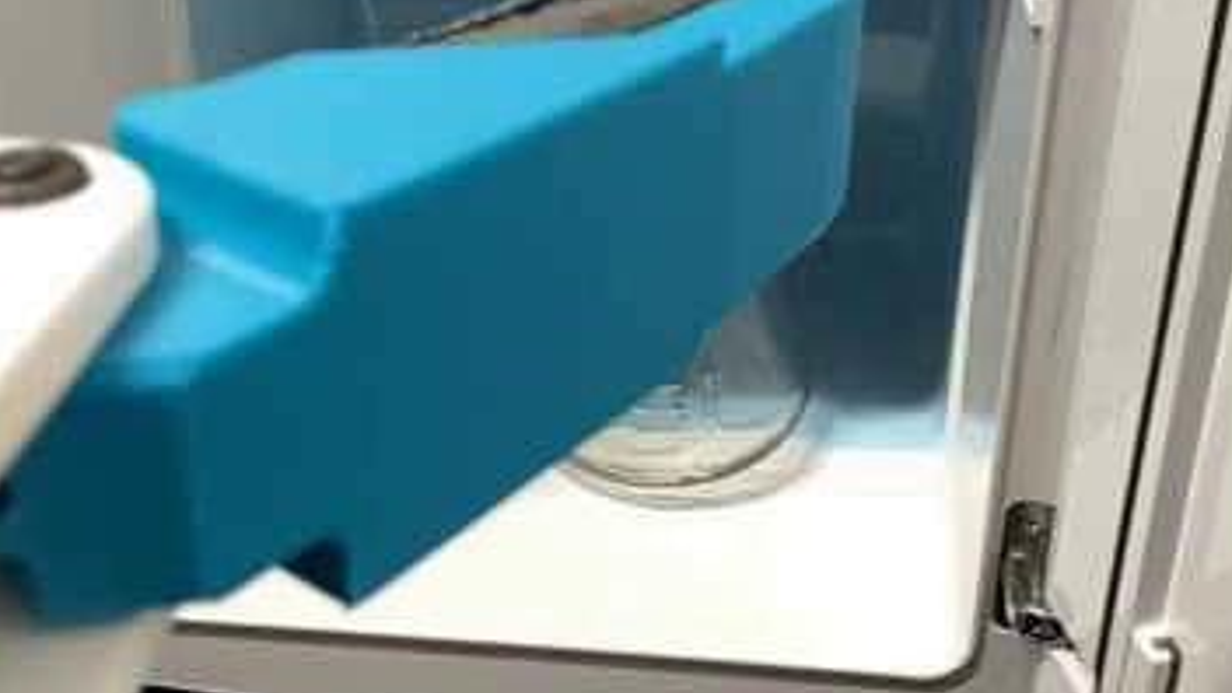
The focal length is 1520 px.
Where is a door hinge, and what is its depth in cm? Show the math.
Position in the image: (1030, 526)
Edges: (1017, 502), (1033, 637)
Span in the image = sqrt((1033 - 1017)^2 + (637 - 502)^2) = 136 px
True span: about 2.8 cm
Depth = focal length * true span / span in the image = 1520 * 2.8 / 136 = 31.3 cm
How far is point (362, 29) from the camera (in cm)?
50.7
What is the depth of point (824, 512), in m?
0.40
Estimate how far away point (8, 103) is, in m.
0.31
